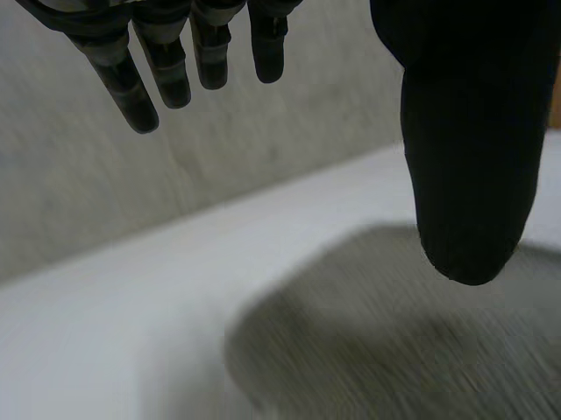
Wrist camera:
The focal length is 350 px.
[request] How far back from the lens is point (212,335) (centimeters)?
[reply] 29.2 cm, roughly.
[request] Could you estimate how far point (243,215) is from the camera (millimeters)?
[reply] Roughly 600 mm.
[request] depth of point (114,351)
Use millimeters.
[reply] About 304 mm.
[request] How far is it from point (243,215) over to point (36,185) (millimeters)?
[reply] They're about 340 mm apart.
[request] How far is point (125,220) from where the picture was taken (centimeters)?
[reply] About 62.7 cm.
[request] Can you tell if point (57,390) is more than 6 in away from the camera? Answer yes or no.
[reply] Yes
